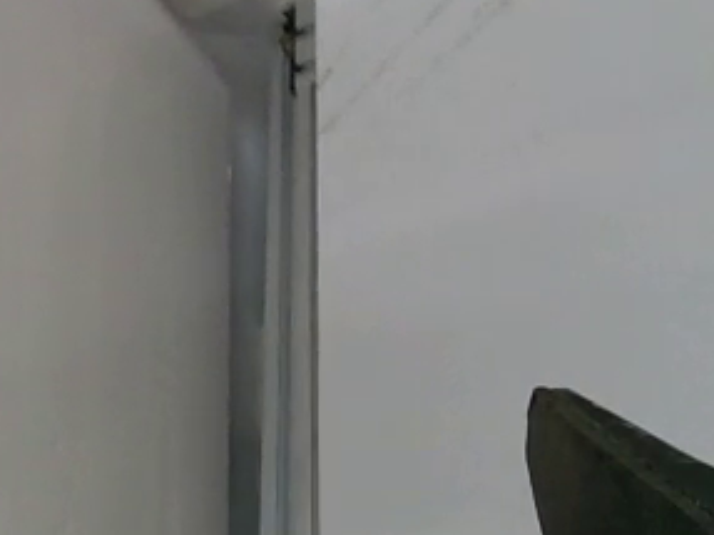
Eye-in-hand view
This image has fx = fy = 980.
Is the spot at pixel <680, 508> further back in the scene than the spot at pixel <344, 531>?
No.
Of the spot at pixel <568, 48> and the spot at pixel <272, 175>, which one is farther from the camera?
That would be the spot at pixel <272, 175>.
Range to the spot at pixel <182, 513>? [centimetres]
I'd say 50.9 cm.
